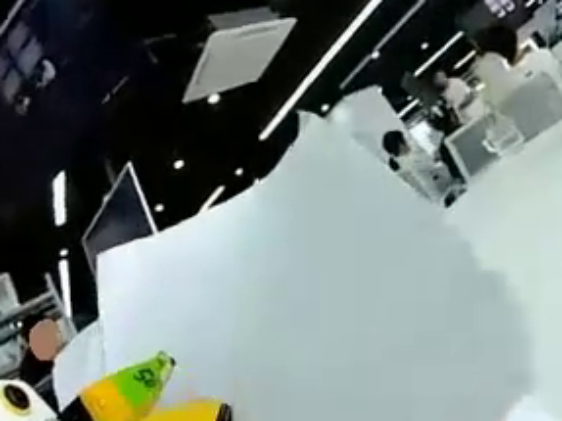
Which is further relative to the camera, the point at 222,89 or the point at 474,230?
the point at 222,89

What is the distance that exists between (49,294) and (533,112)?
471.5 cm

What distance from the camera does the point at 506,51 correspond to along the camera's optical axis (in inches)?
87.14

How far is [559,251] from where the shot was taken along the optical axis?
0.879 ft

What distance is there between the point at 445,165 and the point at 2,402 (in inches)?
118.47

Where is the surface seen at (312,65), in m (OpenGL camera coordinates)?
(0.409, 1.751, -4.795)

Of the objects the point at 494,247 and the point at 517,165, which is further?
the point at 517,165

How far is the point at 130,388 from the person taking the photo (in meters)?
0.18

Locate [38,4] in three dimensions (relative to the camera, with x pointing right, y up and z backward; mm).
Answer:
(-469, 417, -643)

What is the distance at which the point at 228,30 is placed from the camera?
2926 mm

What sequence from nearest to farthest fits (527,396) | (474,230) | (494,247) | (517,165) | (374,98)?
(527,396) < (494,247) < (474,230) < (517,165) < (374,98)

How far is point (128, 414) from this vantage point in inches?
6.79

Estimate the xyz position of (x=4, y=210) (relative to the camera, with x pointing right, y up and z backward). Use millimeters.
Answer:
(-645, 1, -816)

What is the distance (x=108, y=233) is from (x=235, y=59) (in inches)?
114.94

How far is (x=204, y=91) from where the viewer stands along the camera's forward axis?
11.653ft

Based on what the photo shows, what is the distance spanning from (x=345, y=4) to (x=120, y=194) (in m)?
4.04

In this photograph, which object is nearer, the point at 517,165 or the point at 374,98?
the point at 517,165

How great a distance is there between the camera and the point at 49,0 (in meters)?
0.64

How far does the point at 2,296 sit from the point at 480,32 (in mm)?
5226

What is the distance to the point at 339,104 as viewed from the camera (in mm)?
5993

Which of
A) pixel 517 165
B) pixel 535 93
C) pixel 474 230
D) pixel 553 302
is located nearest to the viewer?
pixel 553 302

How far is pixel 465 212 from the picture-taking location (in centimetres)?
70.8

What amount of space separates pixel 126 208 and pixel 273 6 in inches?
131.22
